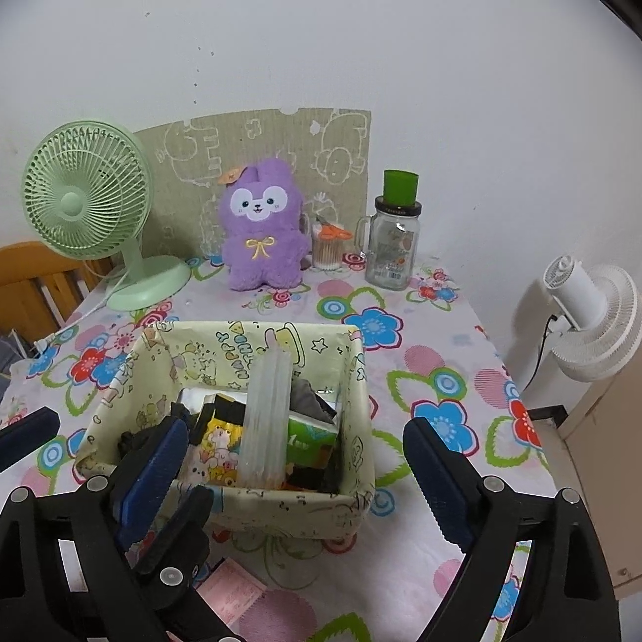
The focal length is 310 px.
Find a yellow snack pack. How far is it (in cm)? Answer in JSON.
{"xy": [220, 447], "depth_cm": 19.6}
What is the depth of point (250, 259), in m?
0.45
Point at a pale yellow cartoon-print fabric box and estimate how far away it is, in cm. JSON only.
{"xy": [267, 511], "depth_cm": 14.6}
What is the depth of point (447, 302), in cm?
43.8
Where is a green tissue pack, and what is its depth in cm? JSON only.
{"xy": [312, 440], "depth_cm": 20.5}
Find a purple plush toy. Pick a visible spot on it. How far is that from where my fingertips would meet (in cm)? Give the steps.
Where the fingertips would meet: pixel (297, 422), depth ≈ 12.9 cm
Purple plush toy: pixel (262, 232), depth ≈ 43.6 cm
Forward = object depth − fingertip depth = 43.6 − 12.9 = 30.7 cm
Right of the fingertips ≈ -4.9 cm
Down from the fingertips ≈ -19.5 cm
Total distance = √(forward² + right² + down²) = √(30.7² + (-4.9)² + (-19.5)²) = 36.7 cm
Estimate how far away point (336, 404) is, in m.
0.28
